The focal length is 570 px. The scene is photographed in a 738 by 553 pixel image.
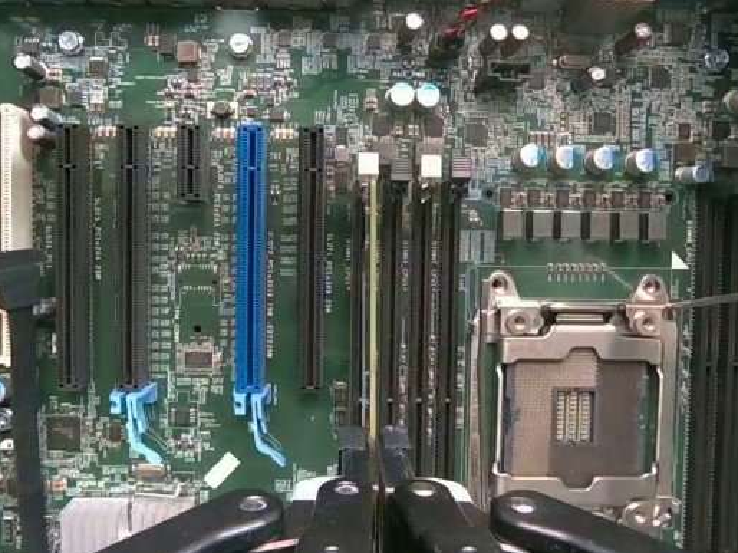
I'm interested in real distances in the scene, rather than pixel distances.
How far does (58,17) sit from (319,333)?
14.3 cm

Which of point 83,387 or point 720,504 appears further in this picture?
point 720,504

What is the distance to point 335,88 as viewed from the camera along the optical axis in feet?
0.648

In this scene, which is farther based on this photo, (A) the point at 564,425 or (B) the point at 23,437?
(A) the point at 564,425

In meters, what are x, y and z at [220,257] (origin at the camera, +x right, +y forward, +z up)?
(-0.053, 0.198, 0.007)

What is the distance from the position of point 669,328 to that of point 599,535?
13.9 cm

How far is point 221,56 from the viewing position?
7.61 inches

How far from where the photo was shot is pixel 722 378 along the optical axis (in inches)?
8.47

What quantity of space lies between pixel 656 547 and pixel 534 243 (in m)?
0.128

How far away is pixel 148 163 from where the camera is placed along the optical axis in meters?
0.191

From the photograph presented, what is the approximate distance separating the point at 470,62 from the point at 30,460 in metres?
0.208

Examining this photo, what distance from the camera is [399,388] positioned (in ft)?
0.668

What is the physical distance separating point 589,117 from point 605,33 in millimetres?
30

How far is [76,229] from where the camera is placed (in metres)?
0.188

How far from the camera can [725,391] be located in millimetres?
214

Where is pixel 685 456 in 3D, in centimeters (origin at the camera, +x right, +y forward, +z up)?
(11.8, 21.7, -6.7)

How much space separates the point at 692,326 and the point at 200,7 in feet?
0.698

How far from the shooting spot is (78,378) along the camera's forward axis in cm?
18.8

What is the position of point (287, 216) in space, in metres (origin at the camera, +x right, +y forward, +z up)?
(-0.029, 0.199, 0.021)

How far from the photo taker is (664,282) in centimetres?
21.3
